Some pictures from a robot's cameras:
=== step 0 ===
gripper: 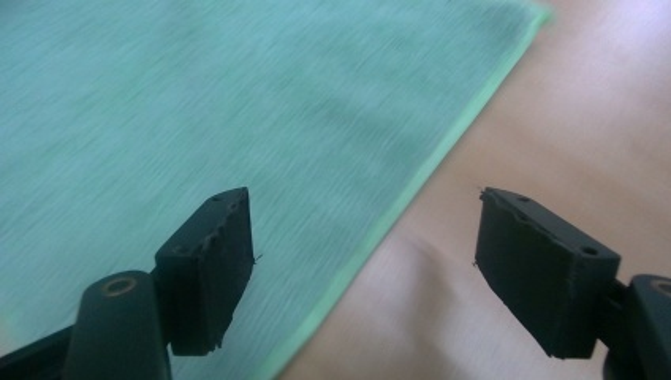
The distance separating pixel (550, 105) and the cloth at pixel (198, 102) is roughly 159 millimeters.
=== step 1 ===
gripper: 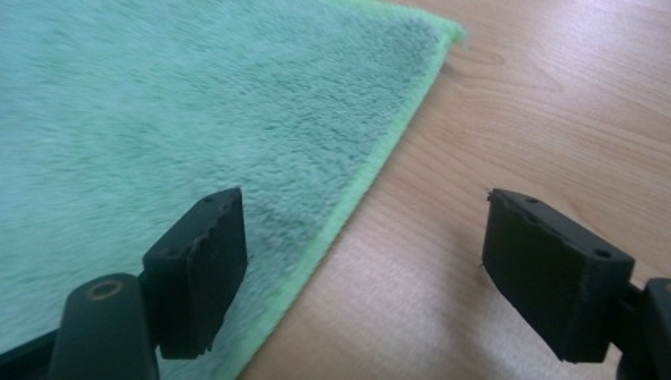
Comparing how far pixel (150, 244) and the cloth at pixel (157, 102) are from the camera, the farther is the cloth at pixel (157, 102).
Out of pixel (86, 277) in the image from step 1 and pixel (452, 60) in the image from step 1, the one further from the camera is pixel (452, 60) in the image from step 1.
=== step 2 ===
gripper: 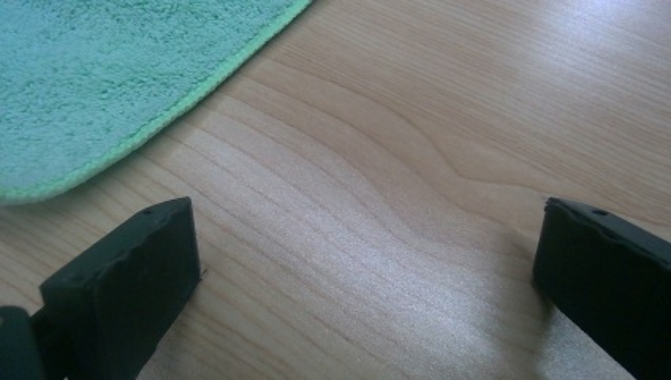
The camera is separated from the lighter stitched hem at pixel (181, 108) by 121 millimeters.
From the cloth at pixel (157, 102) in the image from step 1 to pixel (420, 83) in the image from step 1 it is 99 millimeters.
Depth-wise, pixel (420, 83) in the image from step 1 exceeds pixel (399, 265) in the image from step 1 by 22 millimeters.
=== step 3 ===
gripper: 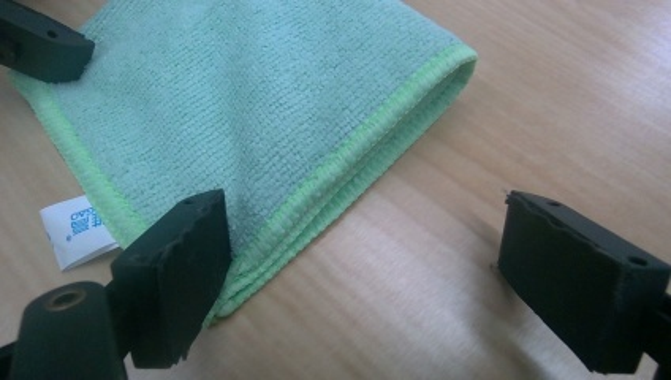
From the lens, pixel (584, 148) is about 117 millimeters away.
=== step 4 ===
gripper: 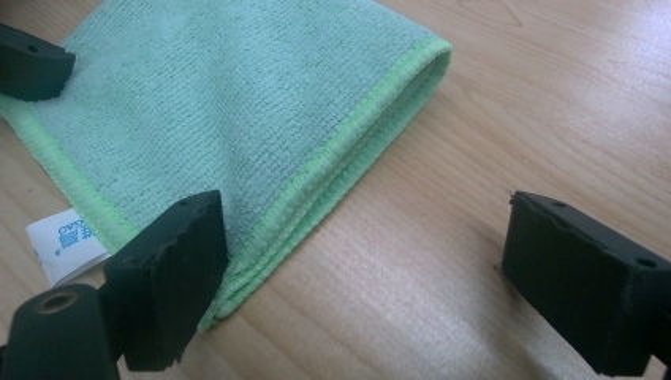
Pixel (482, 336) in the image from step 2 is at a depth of 89 millimeters.
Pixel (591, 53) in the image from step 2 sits 134 millimeters from the camera.
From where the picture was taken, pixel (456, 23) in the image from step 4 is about 154 millimeters away.
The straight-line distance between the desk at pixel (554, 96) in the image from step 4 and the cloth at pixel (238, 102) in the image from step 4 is 117 millimeters.
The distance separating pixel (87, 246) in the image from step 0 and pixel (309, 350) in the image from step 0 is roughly 89 millimeters.
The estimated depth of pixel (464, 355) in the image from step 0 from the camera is 113 millimeters.
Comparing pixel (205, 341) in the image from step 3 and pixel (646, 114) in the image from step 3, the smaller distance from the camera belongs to pixel (205, 341) in the image from step 3.
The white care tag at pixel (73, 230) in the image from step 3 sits 106 millimeters from the camera.
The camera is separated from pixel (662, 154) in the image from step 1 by 126 millimeters.
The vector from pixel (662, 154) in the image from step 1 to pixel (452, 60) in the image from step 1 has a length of 85 millimeters.
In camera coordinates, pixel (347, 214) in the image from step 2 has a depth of 104 millimeters.
